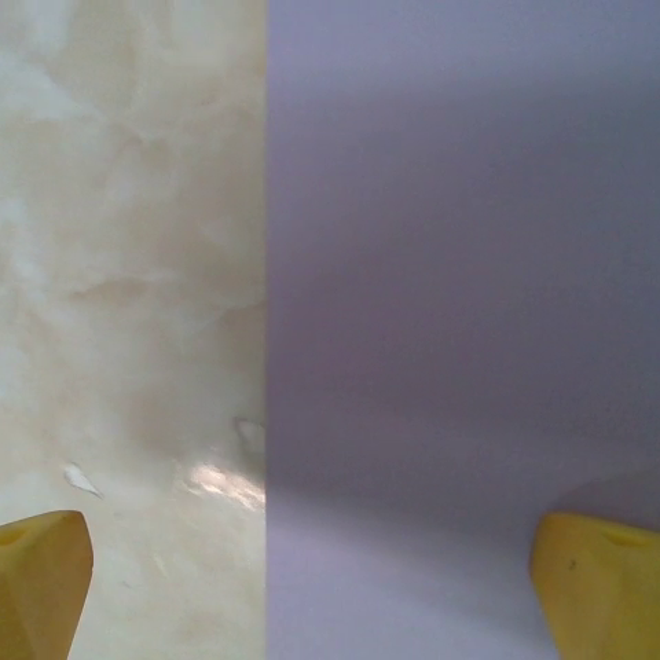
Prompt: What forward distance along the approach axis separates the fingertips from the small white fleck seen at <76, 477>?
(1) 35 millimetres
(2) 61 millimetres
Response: 1

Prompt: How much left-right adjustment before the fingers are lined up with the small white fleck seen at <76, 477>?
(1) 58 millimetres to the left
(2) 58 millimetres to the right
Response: 1

